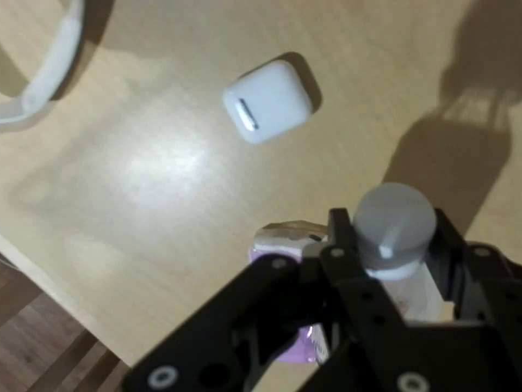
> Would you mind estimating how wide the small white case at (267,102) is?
51 mm
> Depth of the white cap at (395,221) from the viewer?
The depth is 157 mm.
